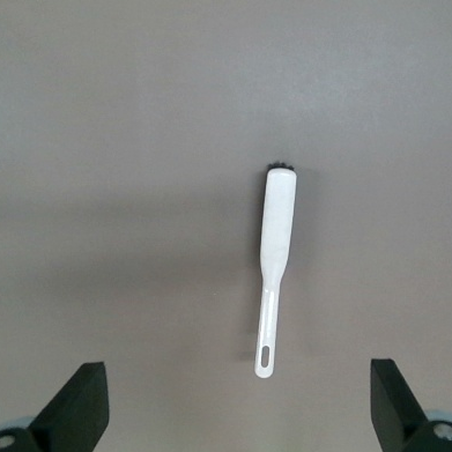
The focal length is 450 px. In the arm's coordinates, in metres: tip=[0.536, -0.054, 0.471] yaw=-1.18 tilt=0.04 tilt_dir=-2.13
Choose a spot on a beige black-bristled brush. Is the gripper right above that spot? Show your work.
Beige black-bristled brush: pixel (275, 261)
Going straight down, the gripper lands at: (250, 198)
Offset right in the picture ≈ 0.033 m
Offset up in the picture ≈ -0.081 m
Picture right, in the arm's axes = (cos(yaw), sin(yaw)) = (cos(-1.18), sin(-1.18)) = (0.381, -0.925)
Picture up, in the arm's axes = (-sin(yaw), cos(yaw)) = (0.925, 0.381)
Move = offset right × picture right + offset up × picture up = 0.033 × (0.381, -0.925) + (-0.081) × (0.925, 0.381) = (-0.062, -0.061) m
New position = tip + move = (0.536, -0.054) + (-0.062, -0.061) = (0.474, -0.115) m
Length of the move = √((-0.062)² + (-0.061)²) = 0.087 m
Lined up (within 0.02 m)? 0.087 ≥ 0.02, so no
